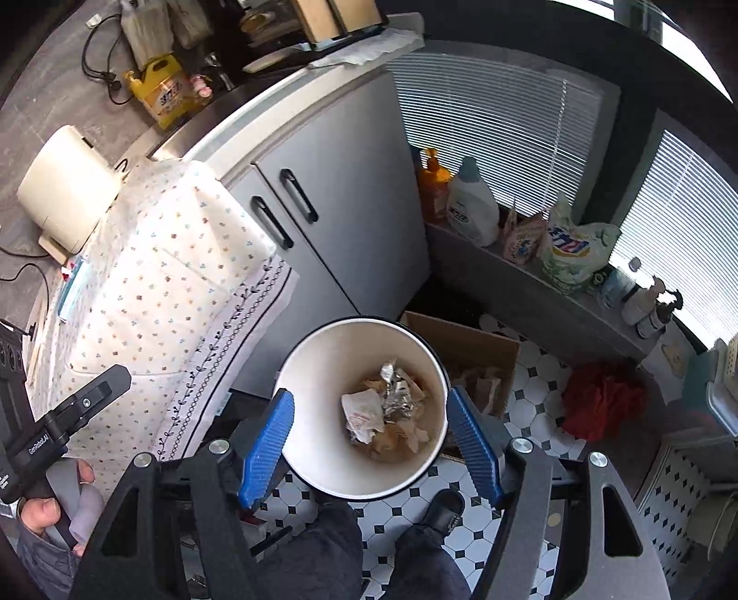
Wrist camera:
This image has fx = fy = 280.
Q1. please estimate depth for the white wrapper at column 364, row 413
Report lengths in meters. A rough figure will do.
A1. 0.51 m

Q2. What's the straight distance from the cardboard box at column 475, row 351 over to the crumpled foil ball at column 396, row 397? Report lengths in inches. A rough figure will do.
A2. 11 in

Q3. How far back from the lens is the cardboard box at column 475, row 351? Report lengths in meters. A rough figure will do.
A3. 0.68 m

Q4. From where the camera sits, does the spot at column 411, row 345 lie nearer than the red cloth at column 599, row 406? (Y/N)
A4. Y

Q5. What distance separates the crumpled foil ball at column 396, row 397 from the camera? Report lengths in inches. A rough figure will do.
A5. 21 in

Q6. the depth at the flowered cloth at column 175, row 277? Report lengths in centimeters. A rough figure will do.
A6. 30 cm

